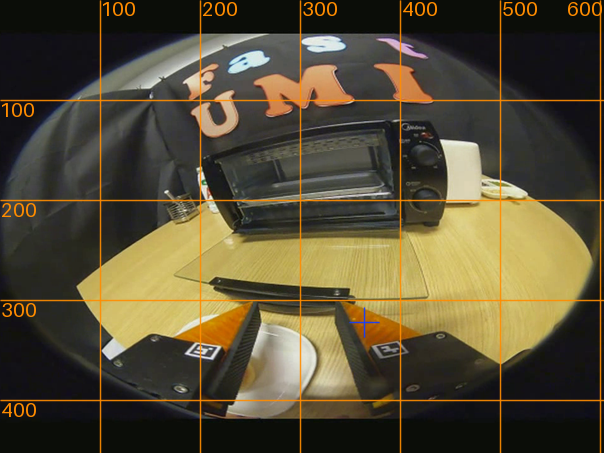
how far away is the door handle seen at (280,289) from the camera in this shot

It's about 164 mm away.

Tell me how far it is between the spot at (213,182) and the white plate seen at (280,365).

It comes to 307 mm.

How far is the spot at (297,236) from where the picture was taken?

Roughly 331 mm from the viewpoint.

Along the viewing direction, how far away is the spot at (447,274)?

I'd say 167 mm.

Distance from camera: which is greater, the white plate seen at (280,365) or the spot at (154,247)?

Looks like the spot at (154,247).

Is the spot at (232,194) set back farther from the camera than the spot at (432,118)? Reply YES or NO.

NO

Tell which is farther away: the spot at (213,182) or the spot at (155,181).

The spot at (155,181), it's more distant.

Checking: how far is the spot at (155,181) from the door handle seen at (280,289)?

Estimated: 1271 mm.

